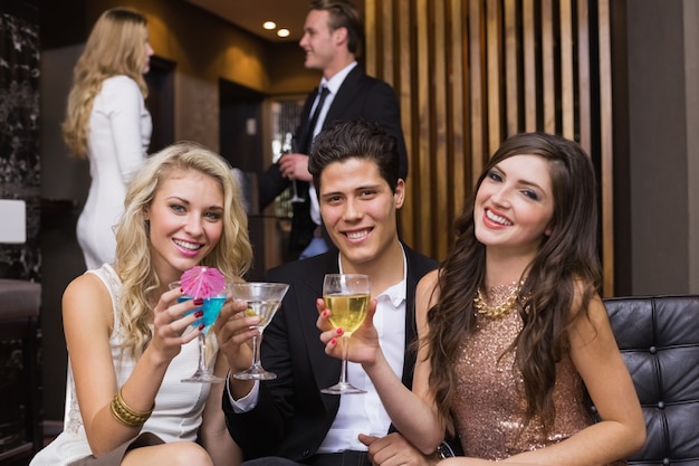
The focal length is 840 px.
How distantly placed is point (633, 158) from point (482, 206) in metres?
2.49

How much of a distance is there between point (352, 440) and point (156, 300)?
0.67m

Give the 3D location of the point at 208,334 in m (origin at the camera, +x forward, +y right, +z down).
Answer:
(2.32, -0.39, 0.28)

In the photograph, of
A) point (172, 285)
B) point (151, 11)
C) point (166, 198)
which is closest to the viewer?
point (172, 285)

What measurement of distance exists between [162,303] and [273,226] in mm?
5489

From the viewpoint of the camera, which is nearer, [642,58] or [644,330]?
[644,330]

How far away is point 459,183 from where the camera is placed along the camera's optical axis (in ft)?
15.5

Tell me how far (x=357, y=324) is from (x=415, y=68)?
3.31 m

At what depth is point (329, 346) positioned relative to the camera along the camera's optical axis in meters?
1.85

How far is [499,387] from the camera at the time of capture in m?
2.10

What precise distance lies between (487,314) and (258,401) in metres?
0.64

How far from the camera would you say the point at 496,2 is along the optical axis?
4.68 metres

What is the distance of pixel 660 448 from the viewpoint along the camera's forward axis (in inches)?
90.9

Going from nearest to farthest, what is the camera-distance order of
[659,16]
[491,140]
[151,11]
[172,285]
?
1. [172,285]
2. [659,16]
3. [491,140]
4. [151,11]

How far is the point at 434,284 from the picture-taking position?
2.31m

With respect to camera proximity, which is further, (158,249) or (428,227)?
(428,227)

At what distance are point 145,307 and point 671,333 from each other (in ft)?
4.78

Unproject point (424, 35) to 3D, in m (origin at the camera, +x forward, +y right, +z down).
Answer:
(4.80, 0.43, -1.13)

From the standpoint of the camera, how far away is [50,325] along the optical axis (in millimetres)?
5648

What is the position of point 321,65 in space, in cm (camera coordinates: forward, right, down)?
(434, -15, -87)

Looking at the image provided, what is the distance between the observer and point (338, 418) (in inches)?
92.7

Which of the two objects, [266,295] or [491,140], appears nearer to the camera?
[266,295]

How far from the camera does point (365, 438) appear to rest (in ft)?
7.05
